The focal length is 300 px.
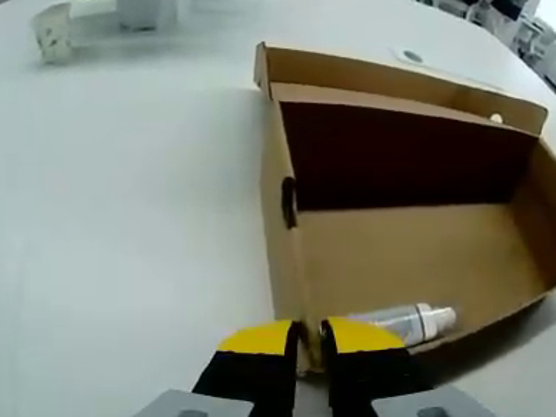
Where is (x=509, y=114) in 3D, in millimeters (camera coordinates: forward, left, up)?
(271, -275, 109)

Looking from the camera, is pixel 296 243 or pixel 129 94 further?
pixel 129 94

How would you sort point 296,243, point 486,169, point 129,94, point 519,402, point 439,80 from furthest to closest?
point 439,80, point 129,94, point 486,169, point 519,402, point 296,243

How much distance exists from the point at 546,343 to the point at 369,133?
0.909 feet

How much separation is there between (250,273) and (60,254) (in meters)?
0.156

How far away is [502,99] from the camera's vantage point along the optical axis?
28.1cm

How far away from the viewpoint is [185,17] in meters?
0.445

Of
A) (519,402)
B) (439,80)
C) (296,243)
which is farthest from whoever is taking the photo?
(439,80)

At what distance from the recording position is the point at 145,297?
0.190m

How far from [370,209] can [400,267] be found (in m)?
0.058

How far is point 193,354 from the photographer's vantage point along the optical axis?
17.4cm

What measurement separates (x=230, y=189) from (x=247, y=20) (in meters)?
0.379

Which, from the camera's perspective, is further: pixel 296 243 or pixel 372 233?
pixel 372 233

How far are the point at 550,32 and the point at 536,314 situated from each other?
16.750 feet

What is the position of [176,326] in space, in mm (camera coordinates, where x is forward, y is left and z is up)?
(183, 69, -78)

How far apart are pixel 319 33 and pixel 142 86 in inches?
12.60

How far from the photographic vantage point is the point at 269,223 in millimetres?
202

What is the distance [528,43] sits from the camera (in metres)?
2.753

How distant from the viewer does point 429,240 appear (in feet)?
0.788

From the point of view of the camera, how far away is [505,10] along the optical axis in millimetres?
2101

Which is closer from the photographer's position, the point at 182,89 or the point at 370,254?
the point at 370,254

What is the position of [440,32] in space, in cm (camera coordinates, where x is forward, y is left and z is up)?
(63.7, -43.8, 48.4)

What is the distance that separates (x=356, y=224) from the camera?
241 mm
